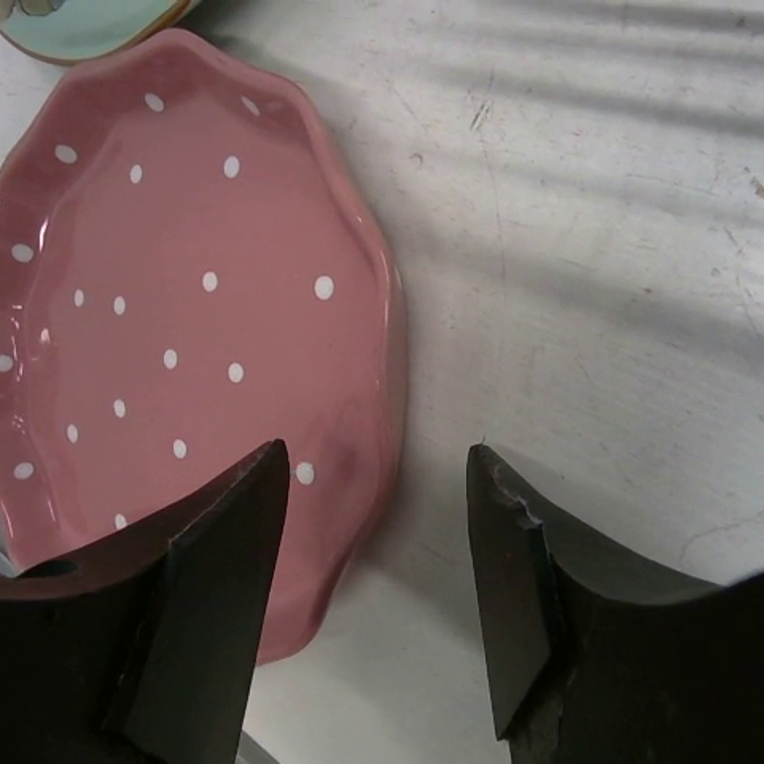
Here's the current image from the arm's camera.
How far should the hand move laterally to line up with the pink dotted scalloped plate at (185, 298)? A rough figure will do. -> Roughly 0.06 m left.
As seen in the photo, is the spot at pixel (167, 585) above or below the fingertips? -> The spot at pixel (167, 585) appears below the fingertips in the photo.
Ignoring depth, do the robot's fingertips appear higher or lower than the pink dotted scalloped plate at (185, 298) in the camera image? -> In the camera image, the robot's fingertips appear lower than the pink dotted scalloped plate at (185, 298).
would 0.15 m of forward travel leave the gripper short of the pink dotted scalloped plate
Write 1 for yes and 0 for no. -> 0
